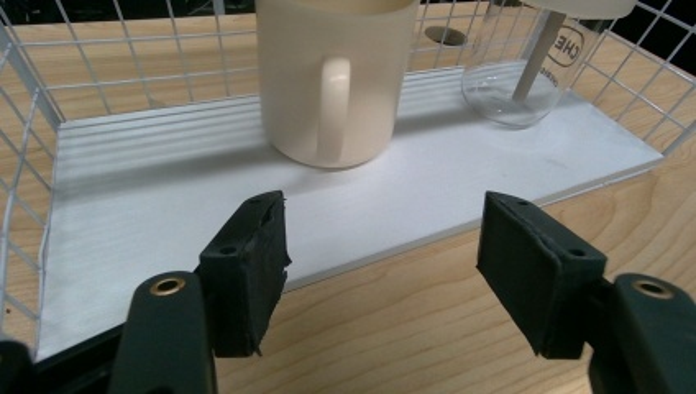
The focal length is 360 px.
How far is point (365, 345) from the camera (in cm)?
16.6
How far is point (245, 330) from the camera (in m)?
0.071
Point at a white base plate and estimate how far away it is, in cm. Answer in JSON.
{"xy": [160, 168], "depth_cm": 20.2}
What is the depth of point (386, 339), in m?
0.169
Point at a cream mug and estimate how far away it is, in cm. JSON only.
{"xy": [334, 43], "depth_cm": 15.5}
